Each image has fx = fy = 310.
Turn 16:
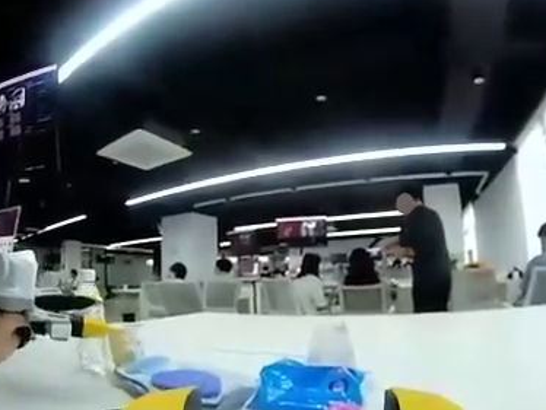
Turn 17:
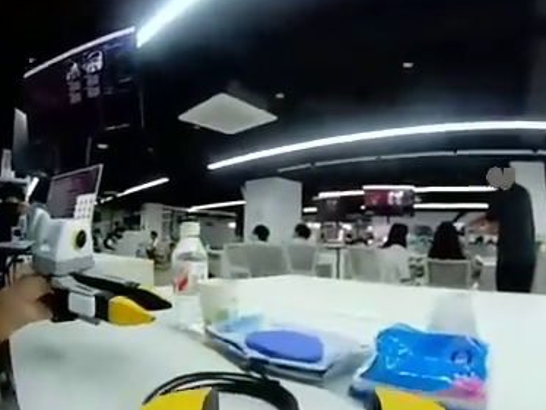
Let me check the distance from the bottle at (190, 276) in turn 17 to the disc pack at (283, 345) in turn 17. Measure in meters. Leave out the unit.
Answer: 0.20
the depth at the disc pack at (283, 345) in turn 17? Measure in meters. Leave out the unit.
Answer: 0.36
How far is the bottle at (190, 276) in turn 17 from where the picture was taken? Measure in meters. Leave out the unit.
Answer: 0.49
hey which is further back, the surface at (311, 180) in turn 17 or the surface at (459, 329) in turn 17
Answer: surface at (311, 180) in turn 17
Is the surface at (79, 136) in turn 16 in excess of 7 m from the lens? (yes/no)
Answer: No
